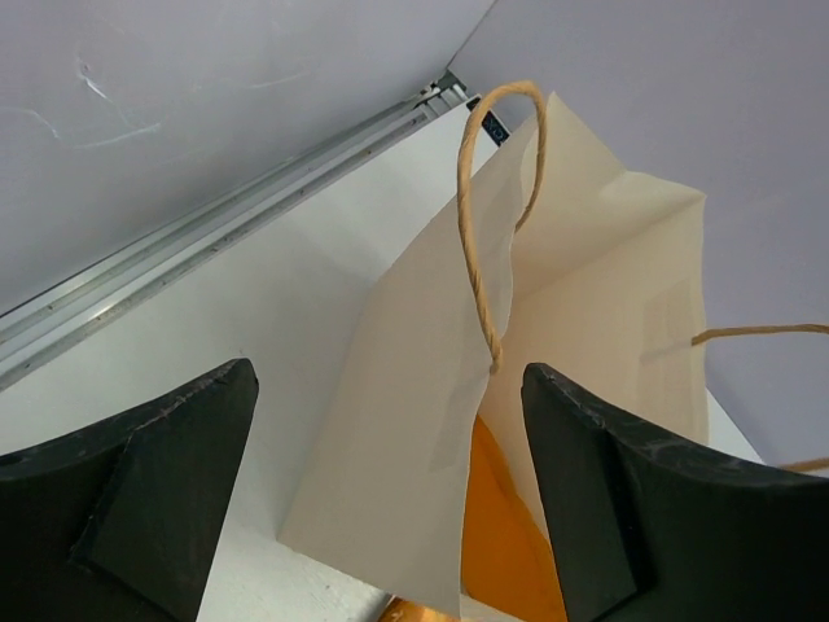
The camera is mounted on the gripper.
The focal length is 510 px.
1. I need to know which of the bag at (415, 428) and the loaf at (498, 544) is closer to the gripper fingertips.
bag
